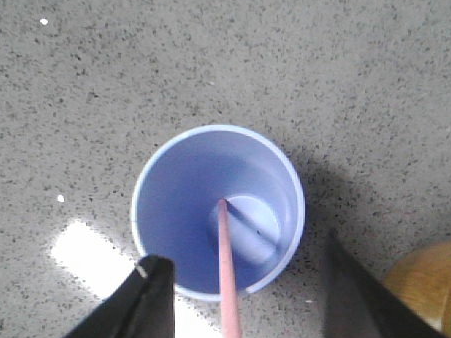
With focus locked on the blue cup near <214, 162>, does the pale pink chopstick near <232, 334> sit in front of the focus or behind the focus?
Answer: In front of the focus
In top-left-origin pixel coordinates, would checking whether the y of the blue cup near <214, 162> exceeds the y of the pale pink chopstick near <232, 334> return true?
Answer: No
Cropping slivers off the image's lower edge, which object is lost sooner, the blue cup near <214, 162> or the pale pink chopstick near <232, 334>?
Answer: The pale pink chopstick
